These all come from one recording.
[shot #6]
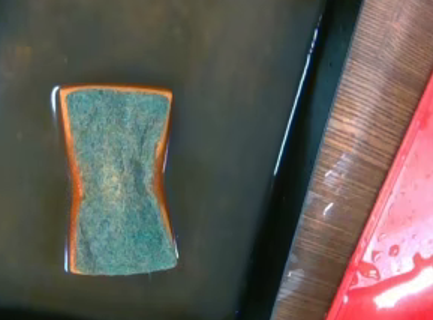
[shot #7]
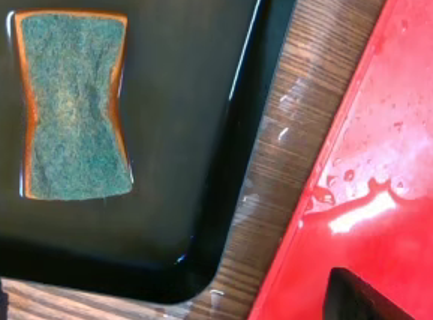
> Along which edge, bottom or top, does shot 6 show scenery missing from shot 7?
top
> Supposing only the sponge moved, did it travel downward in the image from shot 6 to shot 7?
no
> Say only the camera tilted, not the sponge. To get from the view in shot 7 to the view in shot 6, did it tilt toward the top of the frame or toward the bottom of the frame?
toward the top of the frame
